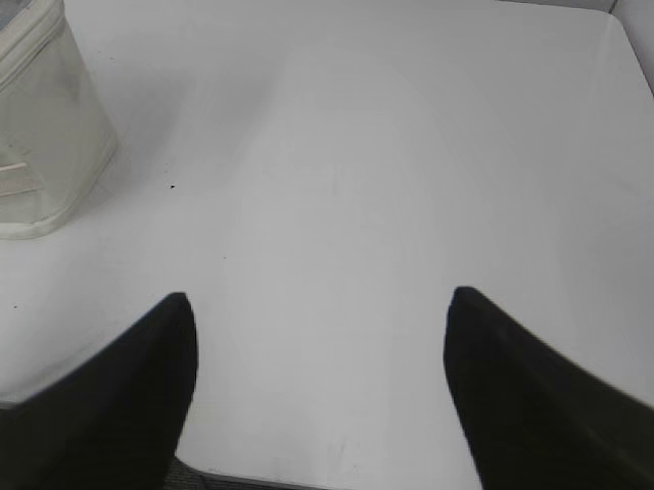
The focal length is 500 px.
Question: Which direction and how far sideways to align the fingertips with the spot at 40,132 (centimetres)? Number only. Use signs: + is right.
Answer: -18.8

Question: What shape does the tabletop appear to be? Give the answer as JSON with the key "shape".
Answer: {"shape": "rectangular"}

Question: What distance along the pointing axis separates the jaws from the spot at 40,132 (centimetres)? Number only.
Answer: 24.4

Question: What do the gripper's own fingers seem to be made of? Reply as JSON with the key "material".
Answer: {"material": "rubber or plastic"}

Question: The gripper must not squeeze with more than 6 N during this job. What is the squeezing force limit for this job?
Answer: The squeezing force limit is 6 N.

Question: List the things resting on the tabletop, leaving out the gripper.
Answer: A beige container-like object, a few tiny dark specks

